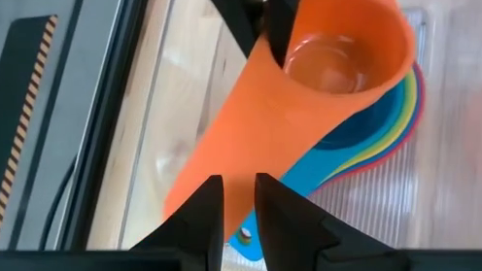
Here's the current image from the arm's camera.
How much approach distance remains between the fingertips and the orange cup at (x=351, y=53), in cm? Still 6 cm.
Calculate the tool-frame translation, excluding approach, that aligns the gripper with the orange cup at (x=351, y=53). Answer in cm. You'd move 6 cm right and 4 cm up.
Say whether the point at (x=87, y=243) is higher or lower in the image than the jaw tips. In the image, the point at (x=87, y=243) appears lower than the jaw tips.
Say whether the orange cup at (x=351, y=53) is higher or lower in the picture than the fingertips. In the picture, the orange cup at (x=351, y=53) appears higher than the fingertips.
